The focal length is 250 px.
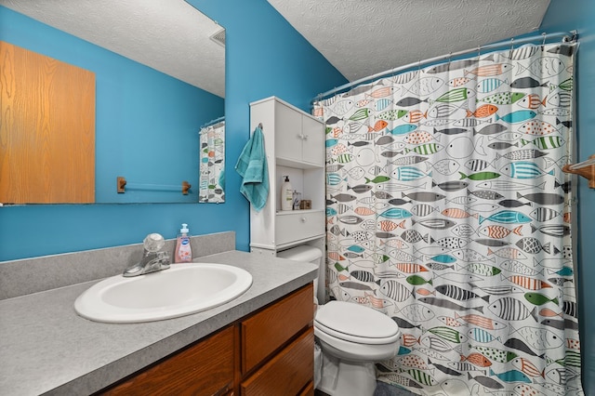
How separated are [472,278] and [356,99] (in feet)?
4.49

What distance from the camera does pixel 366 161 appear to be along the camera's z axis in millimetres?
1770

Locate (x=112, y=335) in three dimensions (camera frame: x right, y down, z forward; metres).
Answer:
(-0.40, 0.29, 0.53)

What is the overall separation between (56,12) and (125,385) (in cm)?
111

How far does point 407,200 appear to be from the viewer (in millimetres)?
1604

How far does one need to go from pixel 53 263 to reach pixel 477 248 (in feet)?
6.23

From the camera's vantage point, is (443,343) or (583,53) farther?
(443,343)

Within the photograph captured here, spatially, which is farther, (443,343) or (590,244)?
(443,343)

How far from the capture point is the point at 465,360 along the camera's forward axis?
145 centimetres

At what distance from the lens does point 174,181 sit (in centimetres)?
112

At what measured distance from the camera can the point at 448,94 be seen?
150 centimetres

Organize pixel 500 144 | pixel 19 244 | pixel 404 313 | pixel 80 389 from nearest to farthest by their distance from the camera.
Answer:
pixel 80 389, pixel 19 244, pixel 500 144, pixel 404 313

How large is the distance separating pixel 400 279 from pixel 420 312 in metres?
0.22

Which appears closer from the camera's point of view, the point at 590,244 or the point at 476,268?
the point at 590,244

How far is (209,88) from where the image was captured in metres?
1.25

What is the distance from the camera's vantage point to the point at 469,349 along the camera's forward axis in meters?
1.44

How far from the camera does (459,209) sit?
1457 mm

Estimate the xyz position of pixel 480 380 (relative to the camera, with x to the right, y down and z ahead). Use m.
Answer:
(1.03, 1.03, 1.41)

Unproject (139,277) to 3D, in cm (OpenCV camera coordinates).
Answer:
(-55, 28, 87)

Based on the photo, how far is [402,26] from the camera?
184cm

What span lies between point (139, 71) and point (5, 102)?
1.41 ft

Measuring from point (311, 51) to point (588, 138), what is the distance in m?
1.83

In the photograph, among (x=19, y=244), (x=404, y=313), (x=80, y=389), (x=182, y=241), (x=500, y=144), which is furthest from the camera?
(x=404, y=313)
